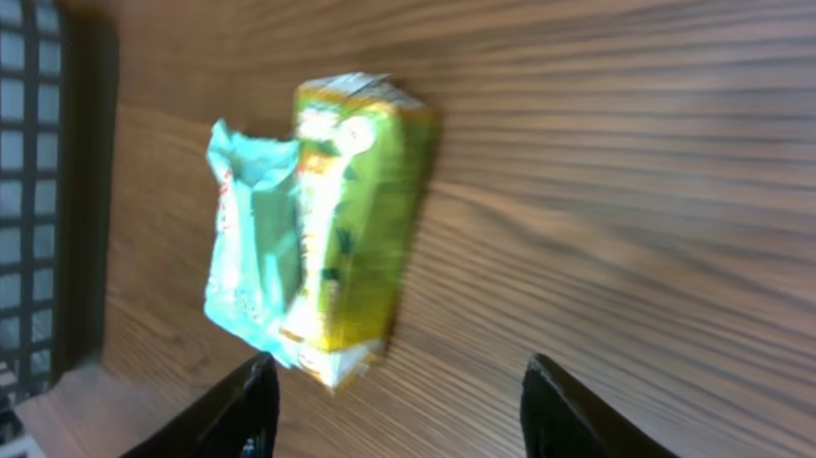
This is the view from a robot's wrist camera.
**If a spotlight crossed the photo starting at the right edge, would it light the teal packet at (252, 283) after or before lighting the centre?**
after

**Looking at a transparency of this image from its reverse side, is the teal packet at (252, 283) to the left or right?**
right

